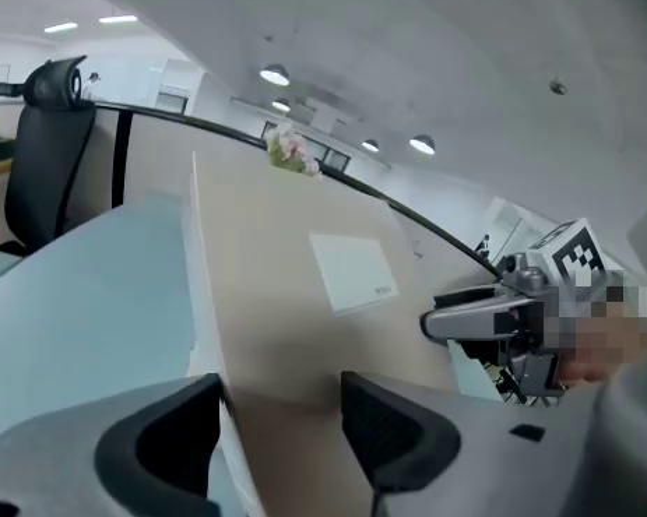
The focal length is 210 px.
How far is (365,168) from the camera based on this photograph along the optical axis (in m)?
6.90

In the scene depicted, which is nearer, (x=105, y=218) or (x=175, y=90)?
(x=105, y=218)

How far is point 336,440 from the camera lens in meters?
0.10

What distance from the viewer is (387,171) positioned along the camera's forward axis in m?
6.67

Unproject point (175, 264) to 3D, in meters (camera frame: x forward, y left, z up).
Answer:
(0.343, 0.285, -0.010)

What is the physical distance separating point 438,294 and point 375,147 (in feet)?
20.88

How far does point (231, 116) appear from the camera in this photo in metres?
5.48

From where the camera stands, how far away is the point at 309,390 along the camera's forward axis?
0.332 feet

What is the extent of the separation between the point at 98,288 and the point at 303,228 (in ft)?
1.10

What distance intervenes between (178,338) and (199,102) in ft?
19.15

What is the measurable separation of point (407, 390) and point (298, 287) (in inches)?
2.98

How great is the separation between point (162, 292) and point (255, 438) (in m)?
0.31

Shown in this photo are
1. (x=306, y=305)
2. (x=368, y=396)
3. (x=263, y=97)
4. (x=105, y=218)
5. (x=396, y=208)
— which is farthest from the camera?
(x=263, y=97)

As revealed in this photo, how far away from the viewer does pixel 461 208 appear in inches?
168.86

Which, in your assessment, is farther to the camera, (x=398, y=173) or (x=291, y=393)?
(x=398, y=173)

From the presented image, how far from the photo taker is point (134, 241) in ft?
1.08

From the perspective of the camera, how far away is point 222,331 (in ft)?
0.30

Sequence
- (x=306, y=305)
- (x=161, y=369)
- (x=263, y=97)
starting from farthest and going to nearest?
1. (x=263, y=97)
2. (x=161, y=369)
3. (x=306, y=305)

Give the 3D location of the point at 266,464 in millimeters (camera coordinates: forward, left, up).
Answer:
(73, 22, -100)

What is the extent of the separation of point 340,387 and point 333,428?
0.080 feet

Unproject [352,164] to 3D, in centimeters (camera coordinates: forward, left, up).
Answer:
(682.3, -104.1, 312.3)

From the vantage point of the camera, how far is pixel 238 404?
0.08m
